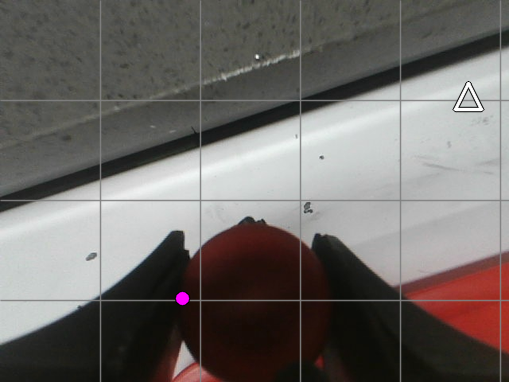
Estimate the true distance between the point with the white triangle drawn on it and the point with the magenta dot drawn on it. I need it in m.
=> Approx. 0.248 m.
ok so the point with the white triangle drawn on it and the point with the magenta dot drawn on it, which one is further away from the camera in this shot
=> The point with the white triangle drawn on it.
